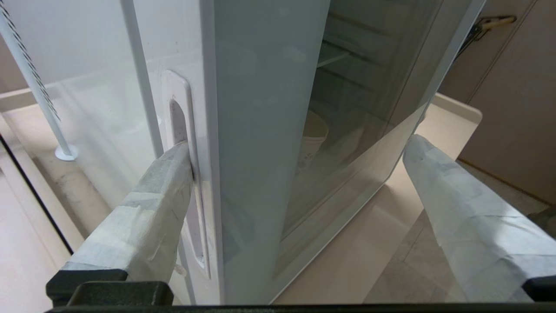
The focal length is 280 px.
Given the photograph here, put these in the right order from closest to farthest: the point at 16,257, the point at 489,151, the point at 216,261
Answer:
the point at 216,261
the point at 16,257
the point at 489,151

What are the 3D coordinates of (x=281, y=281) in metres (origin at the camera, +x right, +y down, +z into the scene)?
(0.003, 0.154, 0.359)

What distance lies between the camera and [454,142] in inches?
25.98

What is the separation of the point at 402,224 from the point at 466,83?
182.0 cm

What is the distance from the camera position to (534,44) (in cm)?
151.3

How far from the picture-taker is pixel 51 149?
0.49 m

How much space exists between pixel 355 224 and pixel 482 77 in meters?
1.86

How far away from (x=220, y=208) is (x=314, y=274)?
10.26 inches

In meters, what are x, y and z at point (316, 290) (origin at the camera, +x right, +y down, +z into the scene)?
(0.049, 0.170, 0.368)

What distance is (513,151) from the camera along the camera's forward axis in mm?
1855

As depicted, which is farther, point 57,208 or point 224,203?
point 57,208

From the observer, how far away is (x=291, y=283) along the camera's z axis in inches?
14.70

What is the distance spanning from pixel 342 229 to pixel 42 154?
0.52m

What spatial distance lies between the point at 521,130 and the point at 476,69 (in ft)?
1.56

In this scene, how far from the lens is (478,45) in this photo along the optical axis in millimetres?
1696

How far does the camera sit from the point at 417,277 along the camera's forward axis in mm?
1384

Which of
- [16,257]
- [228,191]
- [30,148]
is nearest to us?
[228,191]

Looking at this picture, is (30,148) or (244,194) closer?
(244,194)

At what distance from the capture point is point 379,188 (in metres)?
0.50

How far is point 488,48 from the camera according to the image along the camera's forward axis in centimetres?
167.8

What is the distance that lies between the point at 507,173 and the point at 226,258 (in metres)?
2.36

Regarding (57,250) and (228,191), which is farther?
(57,250)

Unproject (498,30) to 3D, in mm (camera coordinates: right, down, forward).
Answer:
(1252, -736, 1604)
